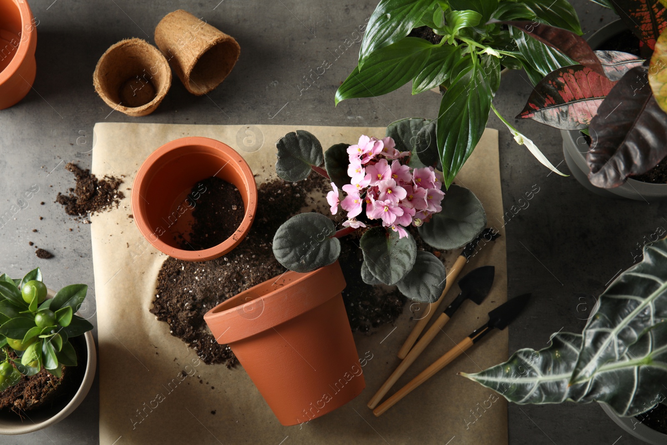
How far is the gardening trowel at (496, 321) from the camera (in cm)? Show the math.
Edge pixels: (375, 408), (529, 299)
Actual size: about 19.3 cm
Apparent size = sqrt((529 - 375)^2 + (408 - 299)^2) = 189 px
Focal length: about 1000 px
Distance from the camera = focal length * actual size / apparent size = 1000 * 19.3 / 189 = 102.1 cm
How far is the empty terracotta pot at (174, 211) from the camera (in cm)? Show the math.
Edge pixels: (131, 198), (257, 198)
Actual size: about 12.4 cm
Apparent size = 257 - 131 = 126 px
Distance from the camera = focal length * actual size / apparent size = 1000 * 12.4 / 126 = 98.4 cm
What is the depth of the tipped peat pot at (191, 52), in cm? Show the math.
Edge pixels: (155, 28), (230, 71)
Actual size: about 8.9 cm
Apparent size = sqrt((230 - 155)^2 + (71 - 28)^2) = 86 px
Distance from the camera = focal length * actual size / apparent size = 1000 * 8.9 / 86 = 103.5 cm
